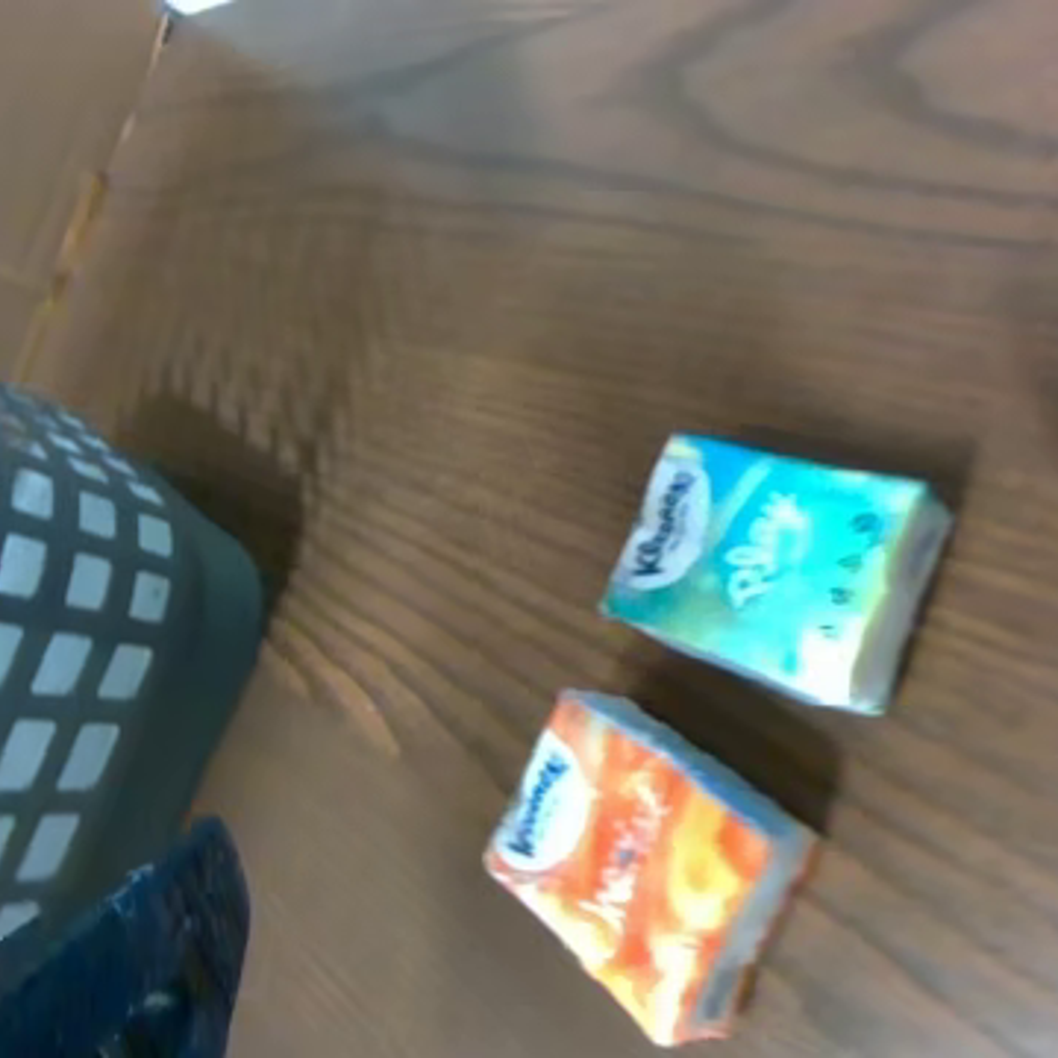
Question: depth from camera for the orange pack at x=645, y=850
Answer: 22 cm

Question: What gripper opening do I need for the orange pack at x=645, y=850?
Answer: 7 cm

Question: How wide is the teal pack at x=783, y=548, for grasping purposes?
Answer: 5 cm

Question: Can you tell how far the teal pack at x=783, y=548 is from the camera?
Answer: 22 cm

Question: How long is the teal pack at x=783, y=548 physically?
Answer: 7 cm

